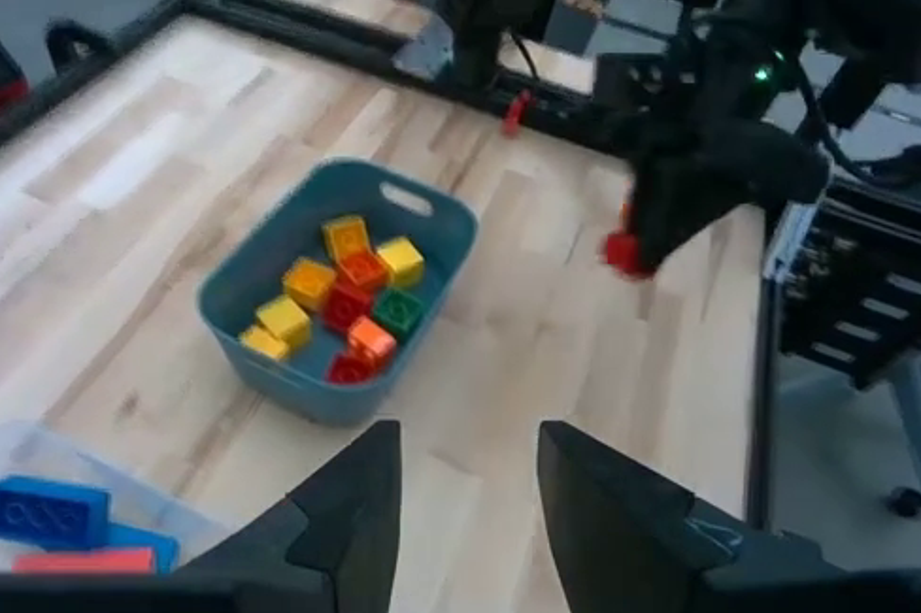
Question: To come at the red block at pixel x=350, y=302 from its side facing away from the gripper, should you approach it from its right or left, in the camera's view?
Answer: left

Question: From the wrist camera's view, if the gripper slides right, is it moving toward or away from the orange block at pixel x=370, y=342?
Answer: away from

